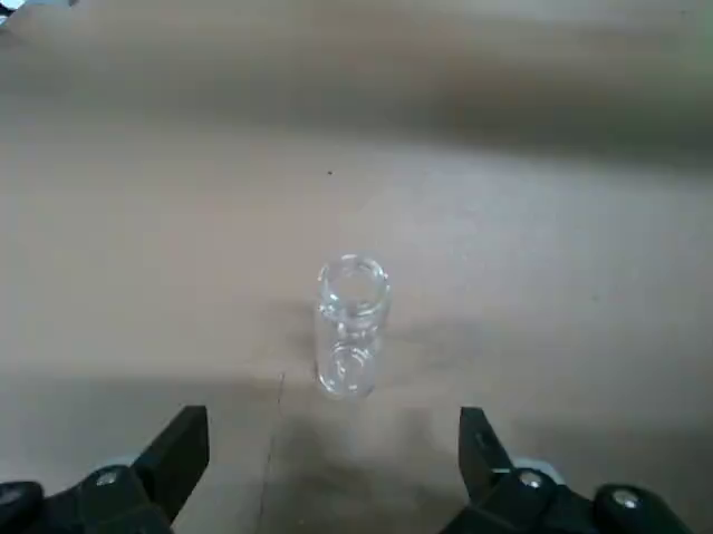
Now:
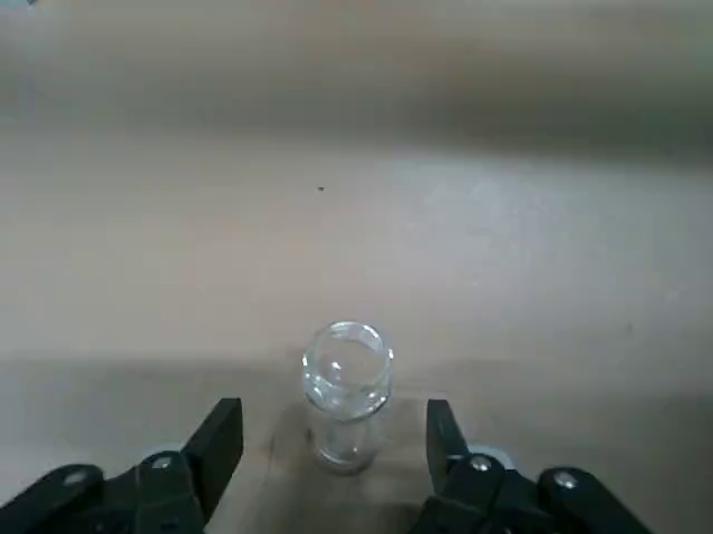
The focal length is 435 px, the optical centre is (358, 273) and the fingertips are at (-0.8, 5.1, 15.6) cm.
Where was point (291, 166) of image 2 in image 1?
[302, 154]
